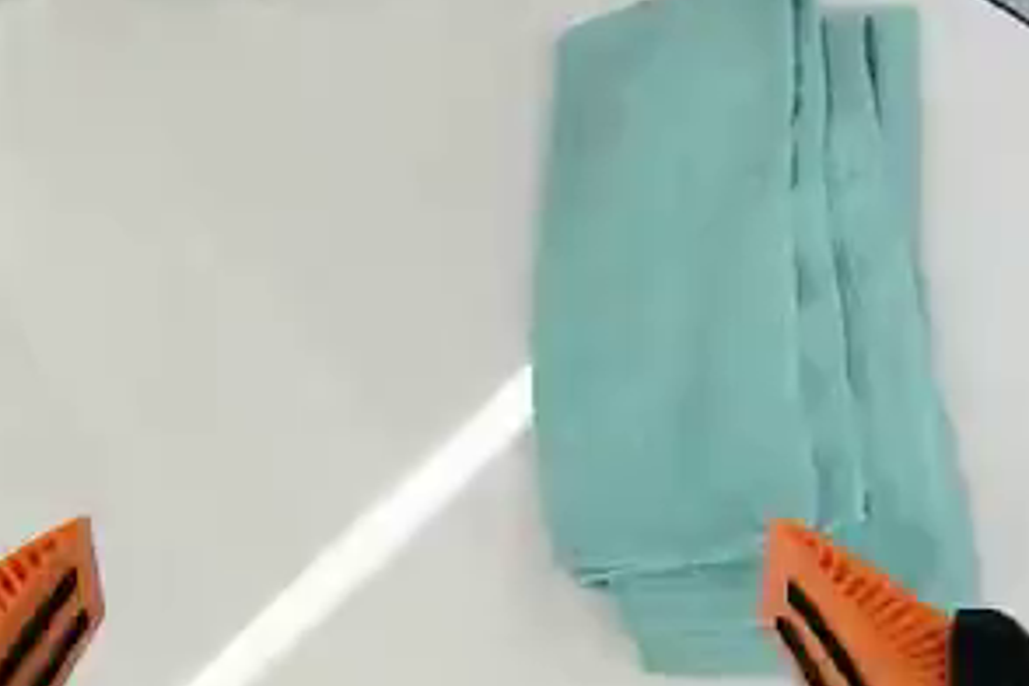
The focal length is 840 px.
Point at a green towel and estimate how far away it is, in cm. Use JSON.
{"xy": [729, 313], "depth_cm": 29.9}
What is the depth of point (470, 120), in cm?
37.8
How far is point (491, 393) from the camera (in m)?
0.355
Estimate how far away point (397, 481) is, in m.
0.363
